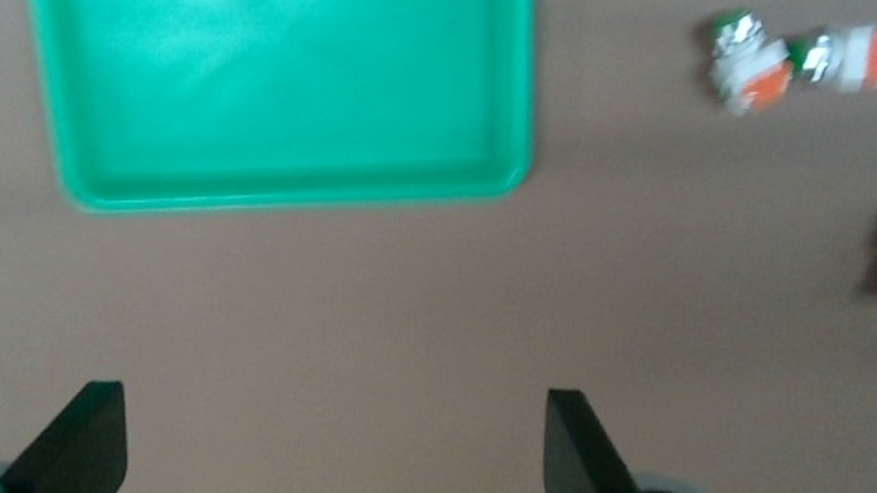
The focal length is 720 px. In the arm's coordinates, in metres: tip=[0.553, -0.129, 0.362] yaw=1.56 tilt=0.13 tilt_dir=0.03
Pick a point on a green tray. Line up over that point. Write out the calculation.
Green tray: pixel (284, 15)
Where the gripper would land: (364, 137)
Gap right in the picture ~ -0.054 m
Gap up in the picture ~ 0.089 m
Picture right, in the arm's axes = (cos(yaw), sin(yaw)) = (cos(1.56), sin(1.56)) = (0.011, 1.000)
Picture up, in the arm's axes = (-sin(yaw), cos(yaw)) = (-1.000, 0.011)
Move = gap right * picture right + gap up * picture up = -0.054 * (0.011, 1.000) + 0.089 * (-1.000, 0.011) = (-0.090, -0.053) m
New position = tip + move = (0.553, -0.129) + (-0.090, -0.053) = (0.463, -0.182) m
Length of the move = sqrt((-0.090)**2 + (-0.053)**2) = 0.104 m
Already lined up (within 0.02 m)? 0.104 >= 0.02, so no
